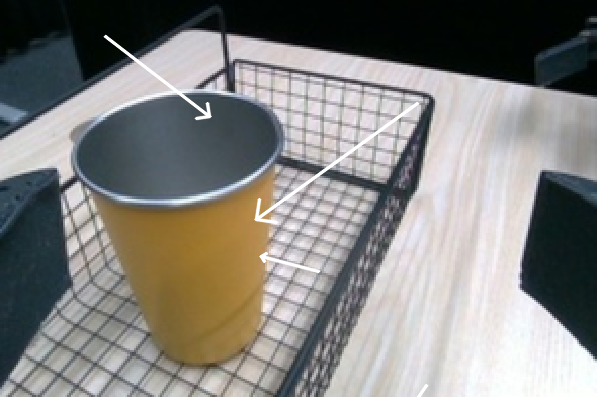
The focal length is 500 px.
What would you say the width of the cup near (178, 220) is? About 7.0 centimetres, judging by the image.
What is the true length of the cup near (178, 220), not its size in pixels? I'd put the cup near (178, 220) at 12.0 centimetres.
